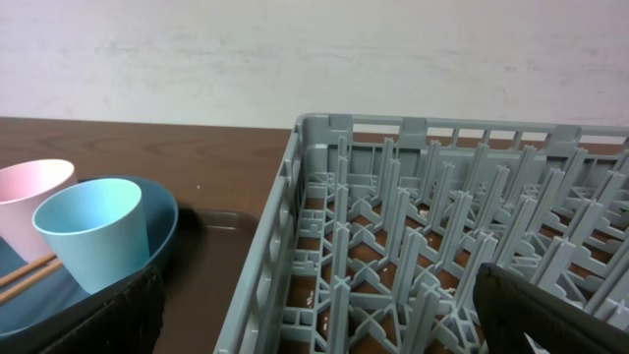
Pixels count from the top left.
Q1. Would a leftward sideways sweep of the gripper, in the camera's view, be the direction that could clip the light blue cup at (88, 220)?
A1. Yes

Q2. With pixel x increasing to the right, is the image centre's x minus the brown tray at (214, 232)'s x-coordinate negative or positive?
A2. Positive

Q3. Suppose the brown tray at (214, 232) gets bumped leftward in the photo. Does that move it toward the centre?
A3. No

